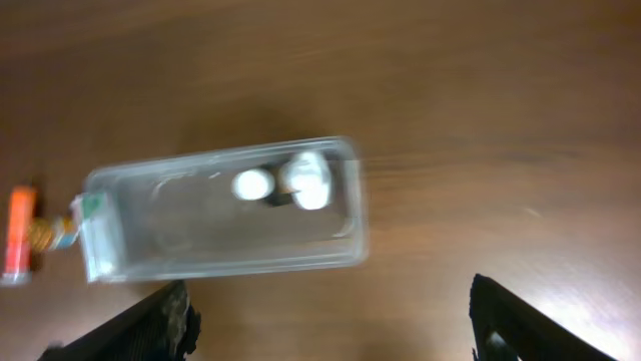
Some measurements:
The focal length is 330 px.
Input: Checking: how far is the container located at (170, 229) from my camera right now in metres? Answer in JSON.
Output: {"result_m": 0.472}
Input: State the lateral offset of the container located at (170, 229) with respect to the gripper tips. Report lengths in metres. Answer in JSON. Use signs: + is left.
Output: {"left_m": 0.216}
